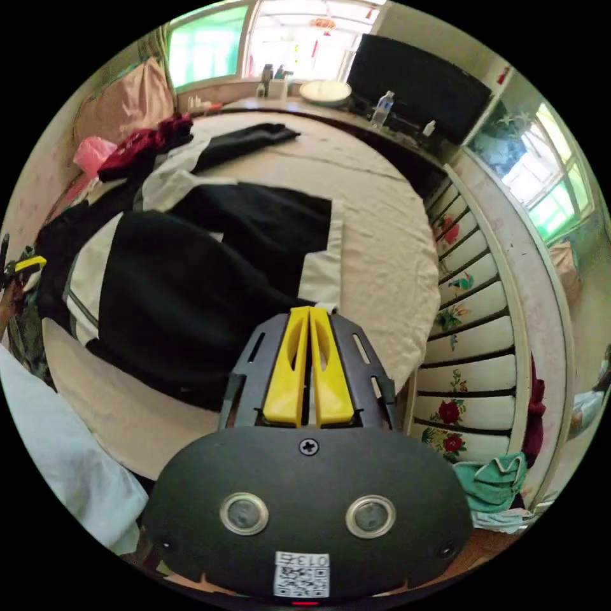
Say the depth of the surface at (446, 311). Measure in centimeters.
Its depth is about 61.6 centimeters.
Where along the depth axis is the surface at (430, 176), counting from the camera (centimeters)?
66.4 centimeters.
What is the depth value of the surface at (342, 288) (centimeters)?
I'd say 26.5 centimeters.
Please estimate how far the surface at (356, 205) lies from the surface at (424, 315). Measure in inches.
~10.4 inches
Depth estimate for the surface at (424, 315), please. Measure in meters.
I'd say 0.279 meters.
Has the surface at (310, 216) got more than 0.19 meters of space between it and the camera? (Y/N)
Y
